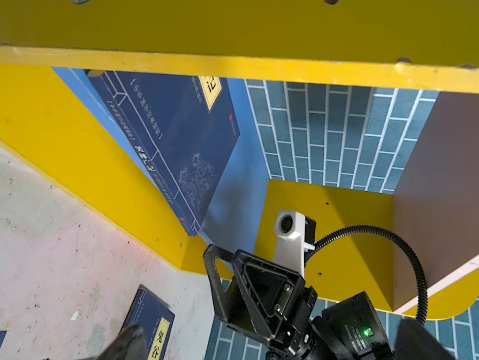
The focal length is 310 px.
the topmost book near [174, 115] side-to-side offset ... 3.2 in left
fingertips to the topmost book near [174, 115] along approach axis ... 7.1 in
